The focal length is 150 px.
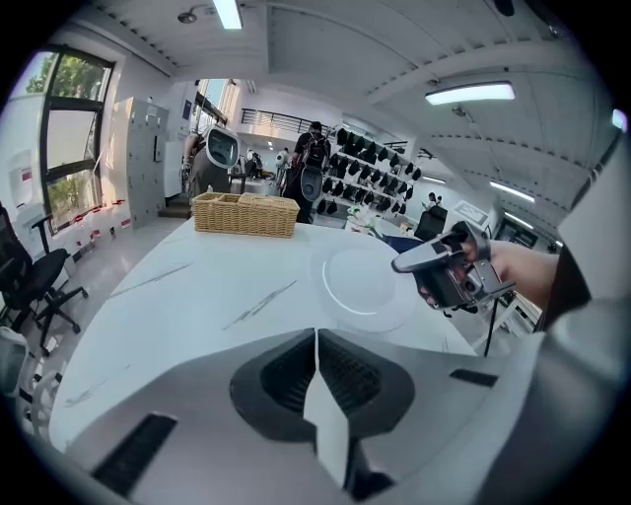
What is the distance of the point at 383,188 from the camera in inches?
103.52

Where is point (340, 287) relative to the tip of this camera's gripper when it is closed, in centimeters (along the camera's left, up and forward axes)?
(-2.7, 1.0, 8.1)

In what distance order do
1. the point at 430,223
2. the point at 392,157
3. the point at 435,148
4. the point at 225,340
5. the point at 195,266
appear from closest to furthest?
the point at 225,340
the point at 195,266
the point at 430,223
the point at 392,157
the point at 435,148

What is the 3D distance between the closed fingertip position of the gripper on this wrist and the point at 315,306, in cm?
15.2

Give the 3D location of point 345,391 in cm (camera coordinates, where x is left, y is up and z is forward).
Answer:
(-1.9, -8.4, 7.1)

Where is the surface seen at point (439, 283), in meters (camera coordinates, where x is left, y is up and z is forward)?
(-0.185, -0.043, 0.179)

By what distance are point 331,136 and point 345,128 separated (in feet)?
1.341

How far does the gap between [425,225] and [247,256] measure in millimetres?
2393

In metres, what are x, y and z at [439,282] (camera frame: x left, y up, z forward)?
(-0.185, -0.042, 0.179)

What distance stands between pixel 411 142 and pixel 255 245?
13.806ft

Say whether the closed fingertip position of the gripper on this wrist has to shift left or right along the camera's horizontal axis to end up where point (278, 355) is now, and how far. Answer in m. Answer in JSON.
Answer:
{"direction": "left", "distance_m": 0.026}

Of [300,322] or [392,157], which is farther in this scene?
[392,157]

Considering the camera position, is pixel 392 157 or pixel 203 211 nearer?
pixel 203 211

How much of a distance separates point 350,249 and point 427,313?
27.2 centimetres

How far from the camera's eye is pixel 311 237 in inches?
20.63

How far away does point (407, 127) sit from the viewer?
2.407m

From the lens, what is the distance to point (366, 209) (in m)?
0.434

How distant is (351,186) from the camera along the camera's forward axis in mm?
2488

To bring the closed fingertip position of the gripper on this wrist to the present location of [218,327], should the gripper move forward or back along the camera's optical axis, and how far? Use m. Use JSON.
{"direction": "forward", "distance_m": 0.062}

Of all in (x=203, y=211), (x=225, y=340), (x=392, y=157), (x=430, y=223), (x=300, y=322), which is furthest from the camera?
(x=392, y=157)

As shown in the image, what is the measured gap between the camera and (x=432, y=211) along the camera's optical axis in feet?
5.996

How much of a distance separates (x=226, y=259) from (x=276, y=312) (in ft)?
0.580

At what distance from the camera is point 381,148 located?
2171mm

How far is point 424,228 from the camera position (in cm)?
185.9

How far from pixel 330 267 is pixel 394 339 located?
17.6cm

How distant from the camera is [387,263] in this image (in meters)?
0.213

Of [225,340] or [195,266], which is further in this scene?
[195,266]
